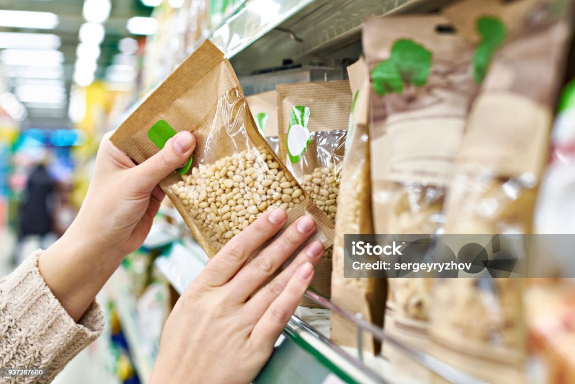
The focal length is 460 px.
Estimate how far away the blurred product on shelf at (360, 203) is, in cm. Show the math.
Opposite edges: (364, 59), (354, 348)
True span ≈ 36.0 cm
Apparent span = √((364 − 354)² + (348 − 59)²) = 289 px
Depth = focal length × true span ÷ apparent span = 460 × 36.0 ÷ 289 = 57.3 cm
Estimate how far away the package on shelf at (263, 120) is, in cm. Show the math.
Opposite edges: (262, 92), (277, 153)
True span ≈ 14.1 cm
Apparent span = √((277 − 262)² + (153 − 92)²) = 63 px
Depth = focal length × true span ÷ apparent span = 460 × 14.1 ÷ 63 = 103.0 cm
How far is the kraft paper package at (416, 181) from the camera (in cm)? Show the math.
Opposite edges: (407, 17), (425, 349)
True span ≈ 35.3 cm
Apparent span = √((425 − 407)² + (349 − 17)²) = 332 px
Depth = focal length × true span ÷ apparent span = 460 × 35.3 ÷ 332 = 48.9 cm
